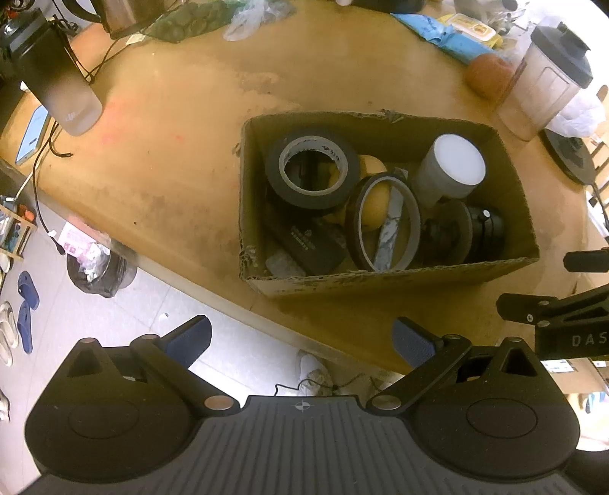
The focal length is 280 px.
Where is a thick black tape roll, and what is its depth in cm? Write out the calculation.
Pixel: (309, 138)
Opposite edges: (270, 149), (352, 188)
Size in the image = sqrt((352 - 270)^2 + (188 - 149)^2) = 91 px
True size ≈ 6.9 cm
Distance = focal length * true size / size in the image = 280 * 6.9 / 91 = 21.2 cm
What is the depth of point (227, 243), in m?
0.253
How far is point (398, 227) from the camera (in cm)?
24.3
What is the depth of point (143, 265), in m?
0.249
